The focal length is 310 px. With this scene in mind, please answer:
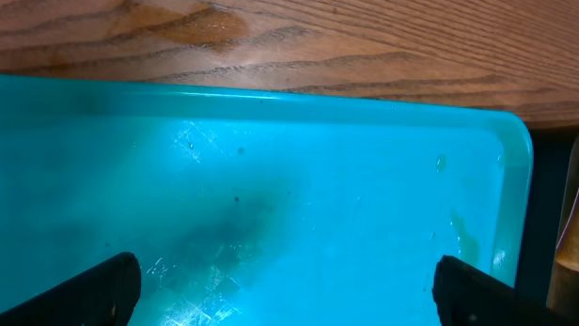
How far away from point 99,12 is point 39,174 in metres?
0.08

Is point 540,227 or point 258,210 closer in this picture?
point 258,210

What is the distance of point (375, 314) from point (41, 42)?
265mm

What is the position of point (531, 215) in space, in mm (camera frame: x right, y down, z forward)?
(212, 46, 267)

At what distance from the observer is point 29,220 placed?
0.466 ft

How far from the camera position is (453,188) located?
0.25 m

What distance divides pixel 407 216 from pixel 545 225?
0.13 meters

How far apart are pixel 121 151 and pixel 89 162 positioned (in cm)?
1.5

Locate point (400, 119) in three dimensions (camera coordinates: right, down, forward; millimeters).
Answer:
(77, -30, 212)

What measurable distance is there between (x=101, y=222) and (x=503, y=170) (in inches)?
12.11

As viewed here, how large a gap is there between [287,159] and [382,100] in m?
0.07

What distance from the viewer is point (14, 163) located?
0.449 ft

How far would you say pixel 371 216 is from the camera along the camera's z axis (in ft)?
0.72

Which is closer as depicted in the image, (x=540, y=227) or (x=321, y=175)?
(x=321, y=175)

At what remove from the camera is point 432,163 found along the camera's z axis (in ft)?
0.77

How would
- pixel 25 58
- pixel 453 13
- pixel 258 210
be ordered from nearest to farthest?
pixel 25 58
pixel 258 210
pixel 453 13

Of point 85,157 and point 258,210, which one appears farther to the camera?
point 258,210

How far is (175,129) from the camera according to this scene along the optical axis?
16.2cm

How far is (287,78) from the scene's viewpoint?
184 millimetres

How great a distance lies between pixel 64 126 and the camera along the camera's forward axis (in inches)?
5.60

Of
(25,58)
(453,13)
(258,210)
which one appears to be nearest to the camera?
(25,58)

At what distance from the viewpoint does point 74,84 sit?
0.440 ft

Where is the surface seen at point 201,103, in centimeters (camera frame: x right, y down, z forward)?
(-4.6, -3.1, 15.9)
